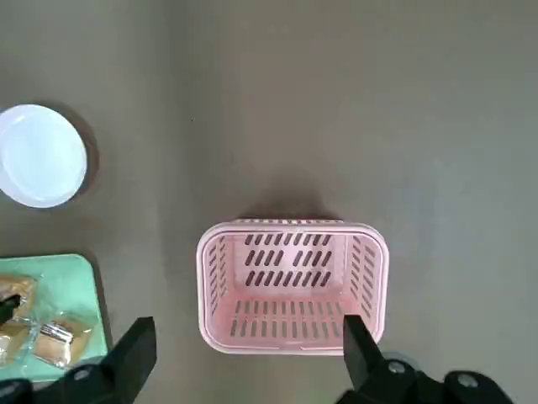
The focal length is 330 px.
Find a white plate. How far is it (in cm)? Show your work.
Position in the image: (44, 159)
Edges: (43, 107), (43, 207)
Size in the image = 207 - 107 = 100 px
Real size ≈ 18.2 cm
Depth = focal length * real size / size in the image = 330 * 18.2 / 100 = 60.1 cm
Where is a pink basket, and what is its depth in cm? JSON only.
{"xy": [281, 281], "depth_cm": 63.1}
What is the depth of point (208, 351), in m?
0.66
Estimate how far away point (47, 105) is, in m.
0.58
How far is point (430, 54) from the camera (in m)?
0.55
